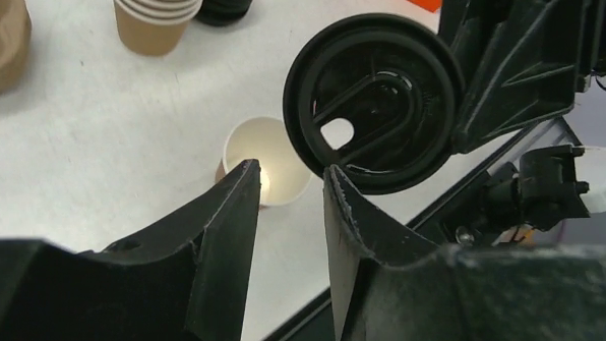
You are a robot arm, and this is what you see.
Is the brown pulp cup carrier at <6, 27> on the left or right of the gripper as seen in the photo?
left

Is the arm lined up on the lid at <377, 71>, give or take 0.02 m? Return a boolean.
False

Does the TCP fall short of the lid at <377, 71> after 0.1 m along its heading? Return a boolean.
False

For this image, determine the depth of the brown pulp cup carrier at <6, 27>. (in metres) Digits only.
0.336

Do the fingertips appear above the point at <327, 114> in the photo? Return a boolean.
False

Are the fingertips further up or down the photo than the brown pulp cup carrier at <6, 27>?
Down

